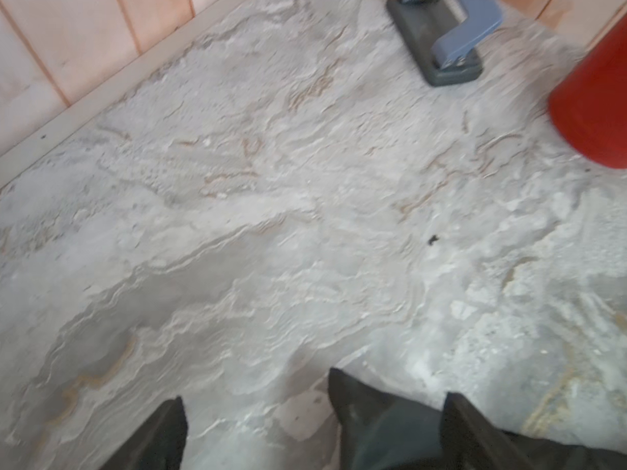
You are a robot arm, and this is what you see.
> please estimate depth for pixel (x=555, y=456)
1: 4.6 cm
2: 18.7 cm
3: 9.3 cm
2: 18.7 cm
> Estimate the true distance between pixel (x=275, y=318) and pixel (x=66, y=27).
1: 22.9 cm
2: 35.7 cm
1: 22.9 cm
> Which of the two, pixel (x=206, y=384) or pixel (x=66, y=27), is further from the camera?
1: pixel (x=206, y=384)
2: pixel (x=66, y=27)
2: pixel (x=66, y=27)
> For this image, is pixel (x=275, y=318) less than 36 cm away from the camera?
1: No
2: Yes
2: Yes
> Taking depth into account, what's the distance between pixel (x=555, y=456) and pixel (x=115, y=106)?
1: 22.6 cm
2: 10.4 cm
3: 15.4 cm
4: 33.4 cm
4: 33.4 cm
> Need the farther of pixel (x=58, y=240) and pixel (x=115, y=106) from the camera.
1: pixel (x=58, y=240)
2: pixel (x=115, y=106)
2: pixel (x=115, y=106)
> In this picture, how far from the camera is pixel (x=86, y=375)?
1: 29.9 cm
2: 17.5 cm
2: 17.5 cm
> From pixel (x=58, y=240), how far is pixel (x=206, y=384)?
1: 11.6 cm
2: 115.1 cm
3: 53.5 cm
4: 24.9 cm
1: 11.6 cm
